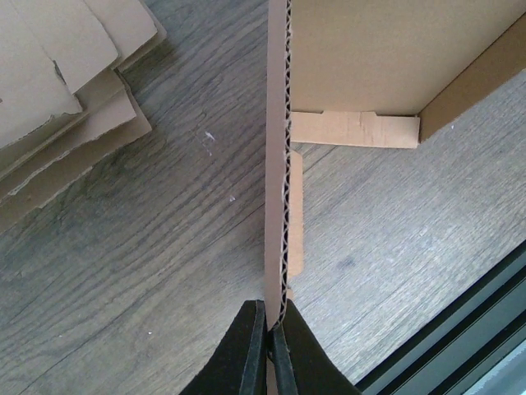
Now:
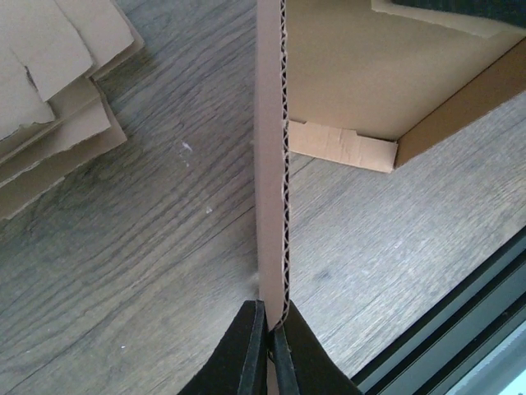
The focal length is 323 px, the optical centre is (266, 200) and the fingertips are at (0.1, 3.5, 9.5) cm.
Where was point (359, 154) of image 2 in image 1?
[382, 134]
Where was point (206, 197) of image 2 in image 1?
[229, 186]
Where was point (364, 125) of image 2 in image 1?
[383, 104]
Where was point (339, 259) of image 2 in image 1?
[363, 247]
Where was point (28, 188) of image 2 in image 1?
[58, 178]
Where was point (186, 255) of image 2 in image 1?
[210, 243]
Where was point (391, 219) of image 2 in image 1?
[416, 206]
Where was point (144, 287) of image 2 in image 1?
[169, 275]
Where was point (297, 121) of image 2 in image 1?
[314, 112]
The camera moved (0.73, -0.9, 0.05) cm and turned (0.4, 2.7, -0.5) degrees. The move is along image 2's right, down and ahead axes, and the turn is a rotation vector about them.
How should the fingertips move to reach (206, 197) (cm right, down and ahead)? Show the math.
Match in image 1: (229, 186)
Lens distortion: small
Corrected for the turn = (229, 186) rotated by (-0.4, -2.7, 0.5) degrees = (214, 188)
Disparity in y = 188 - 197 = -9 px, too small to triangulate
Estimated depth: about 29.9 cm
Right of the camera = (x - centre x) * depth / focal length = (206 - 266) * 29.9 / 323 = -5.6 cm
Down from the camera = (y - centre y) * depth / focal length = (197 - 200) * 29.9 / 323 = -0.3 cm
Offset = (right, down, depth) - fingertips = (-5.6, -0.3, 29.9) - (0.1, 3.5, 9.5) = (-5.7, -3.8, 20.4) cm
Is that point where the fingertips would close? no
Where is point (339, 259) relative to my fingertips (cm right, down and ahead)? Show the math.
Match in image 1: (363, 247)
Lens distortion: small
Corrected for the turn = (363, 247) rotated by (-0.4, -2.7, 0.5) degrees = (346, 249)
Disparity in y = 249 - 259 = -10 px
Pixels from centre = 249 - 200 = 49 px
Depth = (focal length * move down - pixels from centre * move ahead) / disparity = (323 * (-0.9) - 49 * 0.05) / (-10) = (-290.7 - 2.45) / (-10) = -293.15 / (-10) = 29.3 cm
Right of the camera = (x - centre x) * depth / focal length = (339 - 266) * 29.3 / 323 = 6.6 cm
Down from the camera = (y - centre y) * depth / focal length = (259 - 200) * 29.3 / 323 = 5.4 cm
Offset = (right, down, depth) - fingertips = (6.6, 5.4, 29.3) - (0.1, 3.5, 9.5) = (6.5, 1.9, 19.8) cm
Is that point where the fingertips would close? no
